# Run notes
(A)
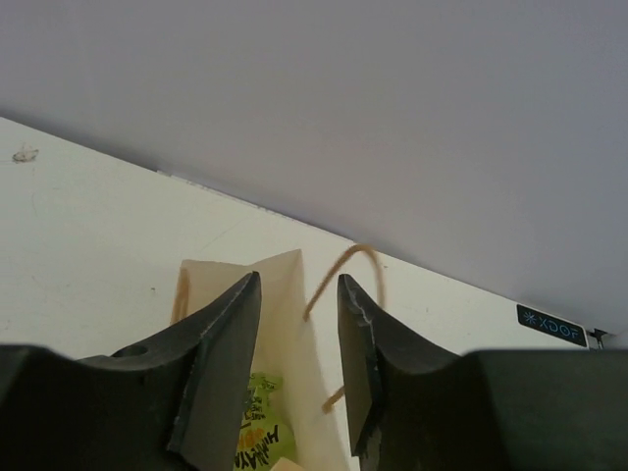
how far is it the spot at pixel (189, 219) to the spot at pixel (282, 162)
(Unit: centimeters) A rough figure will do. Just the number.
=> 14
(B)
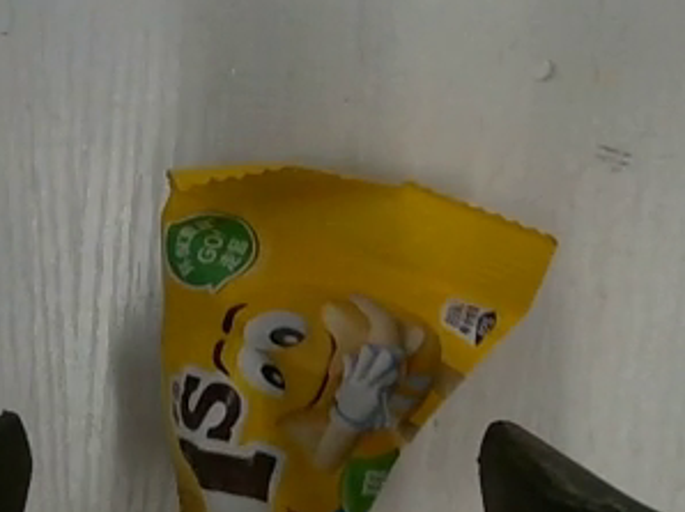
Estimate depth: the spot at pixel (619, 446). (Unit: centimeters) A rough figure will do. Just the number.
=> 18
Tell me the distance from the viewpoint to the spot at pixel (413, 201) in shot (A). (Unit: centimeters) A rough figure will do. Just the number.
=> 49
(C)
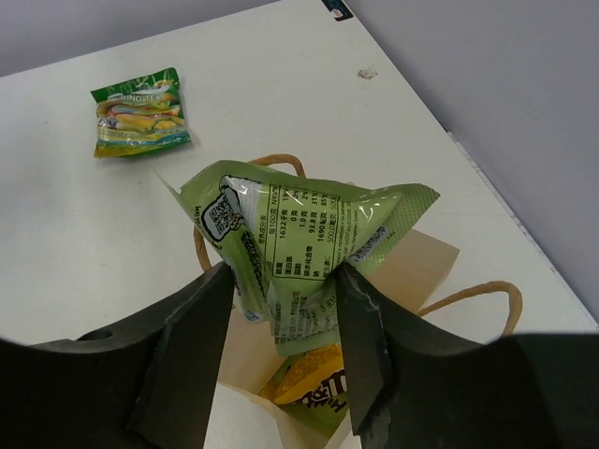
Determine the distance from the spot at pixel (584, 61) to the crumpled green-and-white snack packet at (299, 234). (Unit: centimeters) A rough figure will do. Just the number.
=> 34
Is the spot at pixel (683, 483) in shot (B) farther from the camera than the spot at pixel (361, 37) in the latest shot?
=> No.
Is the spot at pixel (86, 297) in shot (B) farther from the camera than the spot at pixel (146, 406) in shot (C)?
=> Yes.
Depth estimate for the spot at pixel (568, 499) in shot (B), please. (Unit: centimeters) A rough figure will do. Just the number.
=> 10
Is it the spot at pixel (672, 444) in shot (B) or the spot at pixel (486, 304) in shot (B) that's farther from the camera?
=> spot at pixel (672, 444) in shot (B)
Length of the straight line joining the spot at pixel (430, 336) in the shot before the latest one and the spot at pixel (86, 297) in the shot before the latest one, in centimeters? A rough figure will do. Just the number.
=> 7
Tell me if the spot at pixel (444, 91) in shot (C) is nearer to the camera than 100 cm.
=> Yes.
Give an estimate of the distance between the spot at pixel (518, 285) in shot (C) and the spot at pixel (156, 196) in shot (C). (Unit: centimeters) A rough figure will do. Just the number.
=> 46
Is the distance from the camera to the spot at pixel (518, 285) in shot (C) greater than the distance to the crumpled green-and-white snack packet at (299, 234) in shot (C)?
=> Yes.
